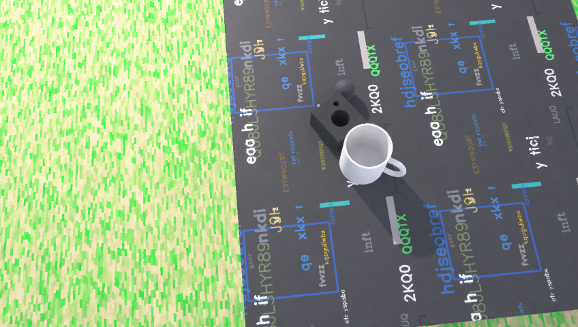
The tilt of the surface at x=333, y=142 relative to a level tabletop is 89°.
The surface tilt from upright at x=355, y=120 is 90°.
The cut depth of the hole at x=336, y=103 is 0.7 inches.
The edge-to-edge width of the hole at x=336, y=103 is 0.4 inches.
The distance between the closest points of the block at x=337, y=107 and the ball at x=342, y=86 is 0.2 inches.
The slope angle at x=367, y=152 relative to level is 0°.
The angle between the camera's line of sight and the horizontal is 70°.
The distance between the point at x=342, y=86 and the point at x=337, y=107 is 2.2 inches.
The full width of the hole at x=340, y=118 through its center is 1.3 inches.
